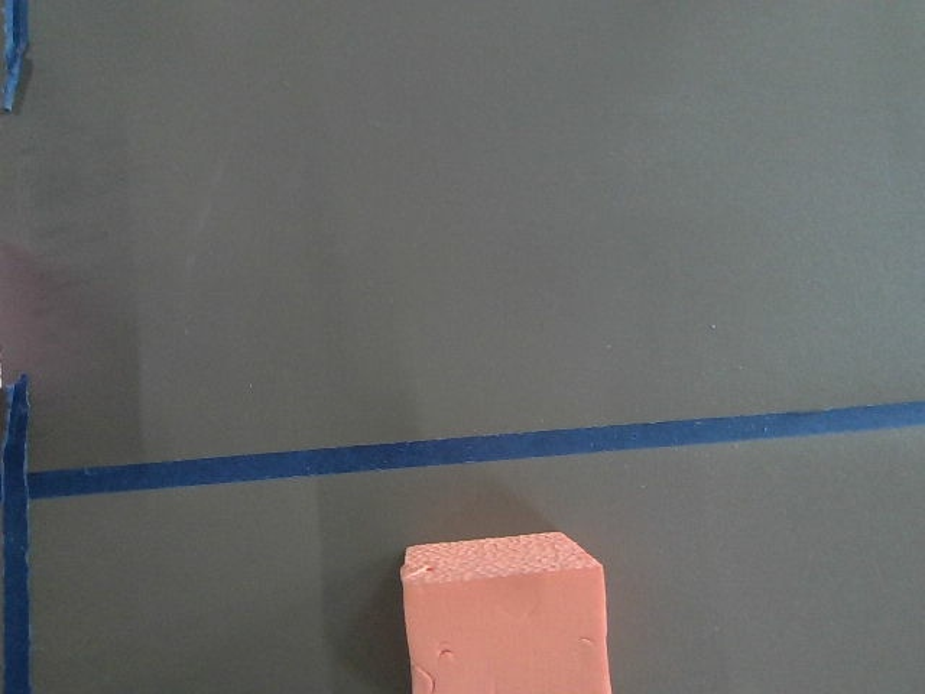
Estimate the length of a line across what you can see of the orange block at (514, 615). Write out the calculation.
True span ≈ 5.7 cm
Endpoints: (406, 622), (604, 611)
Span in the image = √((604 − 406)² + (622 − 611)²) = 198 px
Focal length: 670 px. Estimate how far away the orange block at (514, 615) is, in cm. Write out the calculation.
Depth = focal length × true span / span in the image = 670 × 5.7 / 198 = 19.3 cm
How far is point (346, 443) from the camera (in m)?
0.253
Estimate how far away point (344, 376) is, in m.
0.256
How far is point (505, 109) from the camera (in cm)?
27.0
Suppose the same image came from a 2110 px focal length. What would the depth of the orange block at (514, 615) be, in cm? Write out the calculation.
Depth = focal length × true span / span in the image = 2110 × 5.7 / 198 = 60.7 cm
